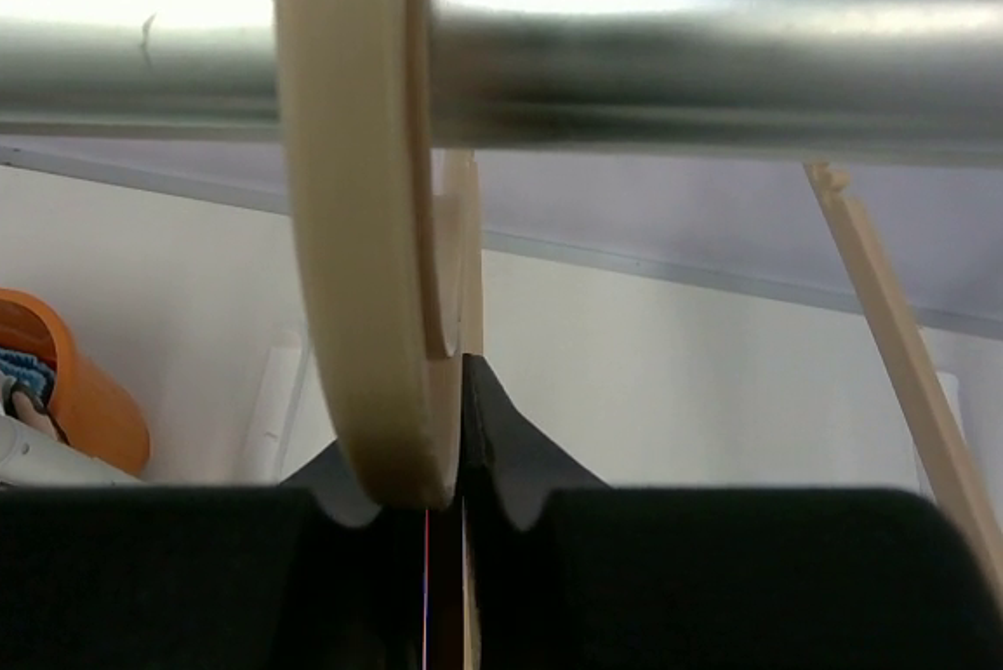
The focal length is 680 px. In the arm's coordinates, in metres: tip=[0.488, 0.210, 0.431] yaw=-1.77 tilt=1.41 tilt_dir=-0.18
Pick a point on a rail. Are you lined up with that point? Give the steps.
Rail: pixel (725, 30)
Where the gripper would land if lowered vertically: (497, 592)
Gap right in the picture ≈ 0.033 m
Gap up in the picture ≈ -0.012 m (as if seen from straight overhead; perspective puts the point's pixel above the landing spot)
Picture right, in the arm's axes = (cos(yaw), sin(yaw)) = (cos(-1.77), sin(-1.77)) = (-0.198, -0.980)
Picture up, in the arm's axes = (-sin(yaw), cos(yaw)) = (0.980, -0.198)
Move = gap right × picture right + gap up × picture up = 0.033 × (-0.198, -0.980) + (-0.012) × (0.980, -0.198) = (-0.018, -0.030) m
Goal = tip + move = (0.488, 0.210) + (-0.018, -0.030) = (0.470, 0.180) m
Length of the move = √((-0.018)² + (-0.030)²) = 0.035 m
Lined up (within 0.02 m)? 0.035 ≥ 0.02, so no
